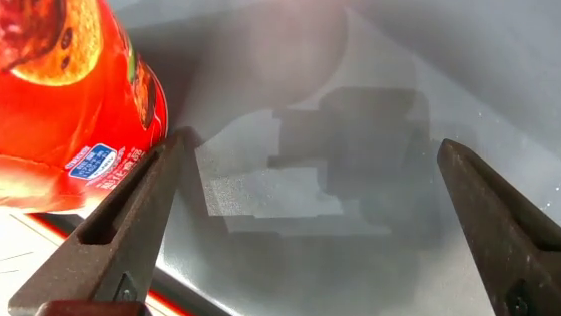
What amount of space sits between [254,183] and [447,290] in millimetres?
93

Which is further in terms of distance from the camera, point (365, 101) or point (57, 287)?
point (365, 101)

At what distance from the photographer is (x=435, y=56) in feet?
0.489

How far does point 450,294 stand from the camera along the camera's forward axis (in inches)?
5.40

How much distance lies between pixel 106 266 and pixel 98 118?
0.130ft

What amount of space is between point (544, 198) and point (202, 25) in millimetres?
170

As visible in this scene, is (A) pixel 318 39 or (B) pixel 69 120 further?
(A) pixel 318 39

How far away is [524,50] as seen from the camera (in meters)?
0.158

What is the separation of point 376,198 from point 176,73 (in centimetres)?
9.7

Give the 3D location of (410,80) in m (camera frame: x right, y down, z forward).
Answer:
(0.057, -0.034, 0.145)

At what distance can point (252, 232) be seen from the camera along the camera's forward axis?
0.135 meters

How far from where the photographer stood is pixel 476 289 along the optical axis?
13.9 cm

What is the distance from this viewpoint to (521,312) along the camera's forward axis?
0.076 metres

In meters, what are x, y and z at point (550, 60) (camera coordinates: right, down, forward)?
(0.132, -0.047, 0.159)

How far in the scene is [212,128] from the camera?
0.447 feet

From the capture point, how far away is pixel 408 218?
0.450 feet

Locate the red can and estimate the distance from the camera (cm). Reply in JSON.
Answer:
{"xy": [51, 92], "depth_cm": 7.1}

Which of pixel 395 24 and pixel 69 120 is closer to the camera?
pixel 69 120
